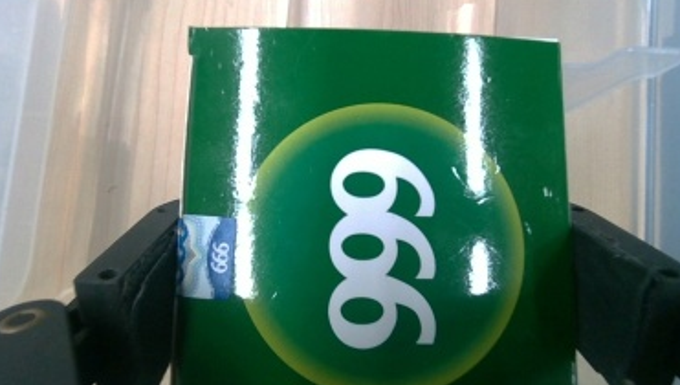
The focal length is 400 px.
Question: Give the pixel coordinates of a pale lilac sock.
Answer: The camera can't see the pale lilac sock from here.

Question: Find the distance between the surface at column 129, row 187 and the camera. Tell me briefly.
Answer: Its depth is about 18.6 cm.

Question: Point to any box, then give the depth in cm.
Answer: column 374, row 222, 7.6 cm

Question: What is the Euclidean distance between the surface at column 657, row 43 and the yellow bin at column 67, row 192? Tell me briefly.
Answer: I don't see any yellow bin in this image.

